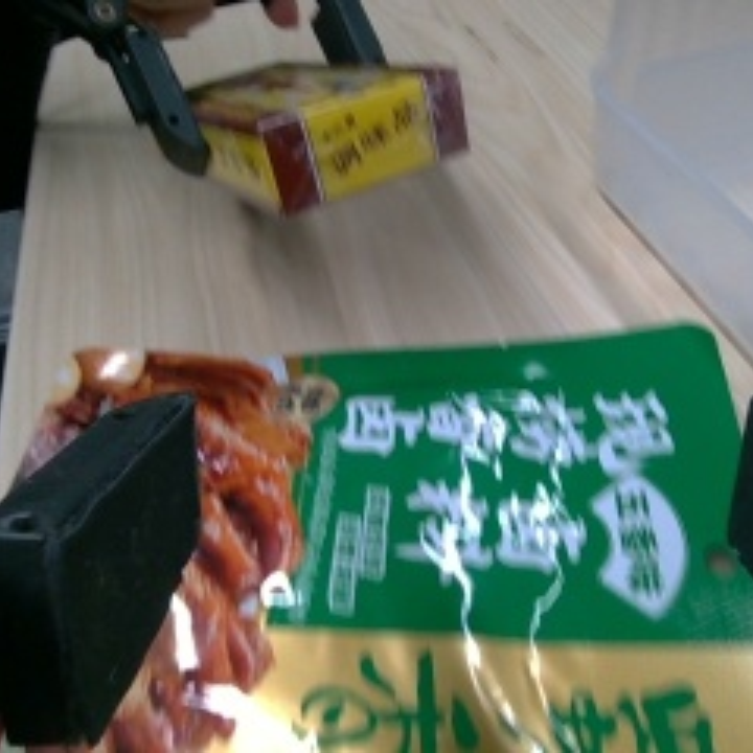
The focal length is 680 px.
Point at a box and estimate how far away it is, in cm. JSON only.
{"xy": [318, 133], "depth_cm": 16.8}
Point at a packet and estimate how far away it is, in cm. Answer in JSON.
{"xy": [469, 588], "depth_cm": 18.1}
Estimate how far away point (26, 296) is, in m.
0.292
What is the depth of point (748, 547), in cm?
9.4
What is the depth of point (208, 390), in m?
0.234
